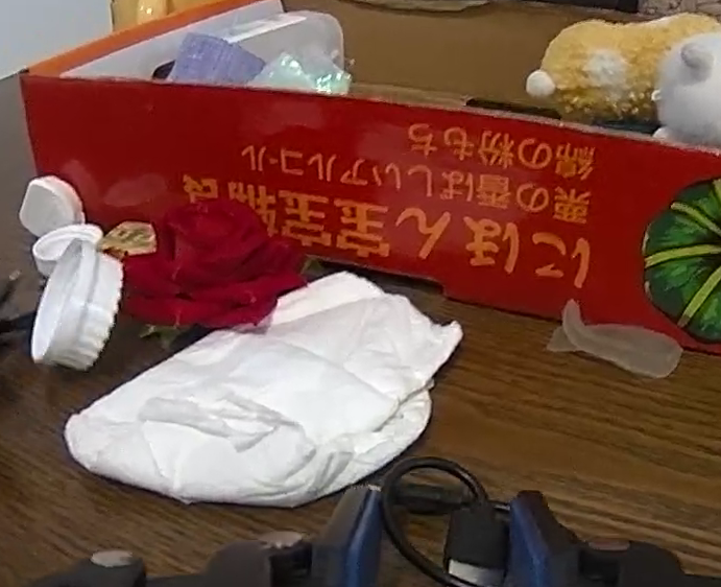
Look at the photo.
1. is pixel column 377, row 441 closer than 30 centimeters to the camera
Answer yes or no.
Yes.
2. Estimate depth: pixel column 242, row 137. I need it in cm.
Close to 26.6 centimeters.
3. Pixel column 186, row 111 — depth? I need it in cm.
27.1 centimeters.
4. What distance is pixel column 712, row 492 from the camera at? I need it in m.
0.184 meters, roughly.
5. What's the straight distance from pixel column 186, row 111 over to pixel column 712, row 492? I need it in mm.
About 213 millimeters apart.
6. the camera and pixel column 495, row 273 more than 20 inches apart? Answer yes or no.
No.
